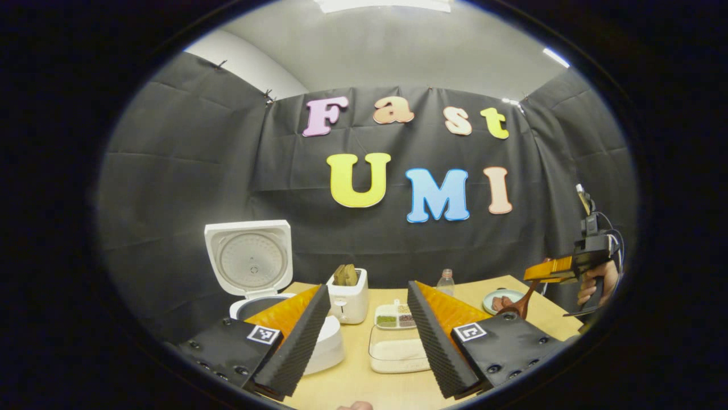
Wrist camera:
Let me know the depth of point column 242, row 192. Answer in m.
Approximately 0.917 metres.
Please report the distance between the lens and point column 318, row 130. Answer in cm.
The depth is 102.1 centimetres.
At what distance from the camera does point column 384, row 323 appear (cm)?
Point column 384, row 323 sits about 51.0 centimetres away.
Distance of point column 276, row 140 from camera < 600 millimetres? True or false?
false
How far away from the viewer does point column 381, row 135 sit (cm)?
I'd say 97.2 centimetres.
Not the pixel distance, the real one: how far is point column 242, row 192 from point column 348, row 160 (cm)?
approx 68.5 centimetres
